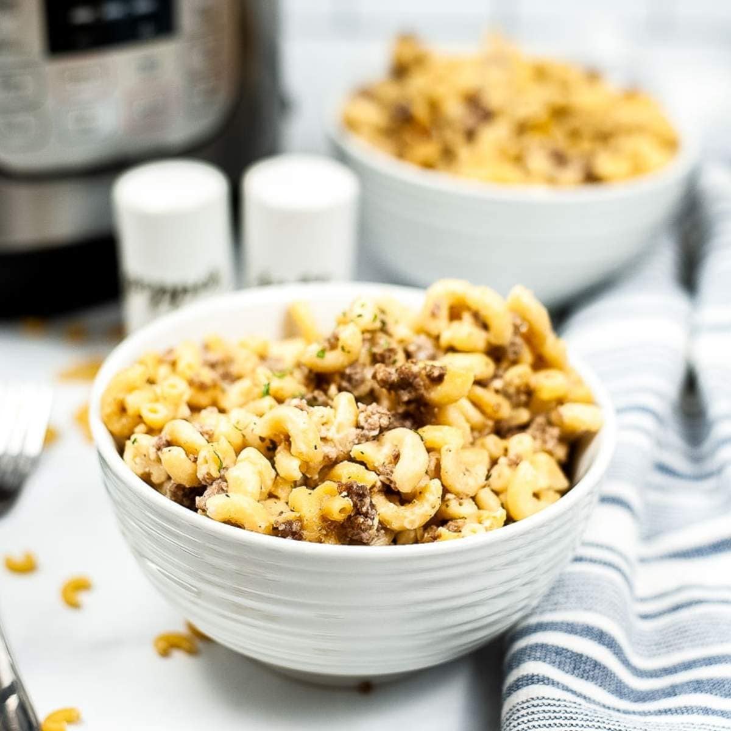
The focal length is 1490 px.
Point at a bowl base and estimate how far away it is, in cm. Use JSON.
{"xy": [339, 679], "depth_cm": 45.7}
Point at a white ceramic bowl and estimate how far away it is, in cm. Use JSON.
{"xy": [334, 579], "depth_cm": 40.1}
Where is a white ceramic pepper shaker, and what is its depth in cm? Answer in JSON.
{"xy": [172, 237], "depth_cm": 59.0}
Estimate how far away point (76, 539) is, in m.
0.527
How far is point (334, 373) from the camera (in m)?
0.467
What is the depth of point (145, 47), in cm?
60.2
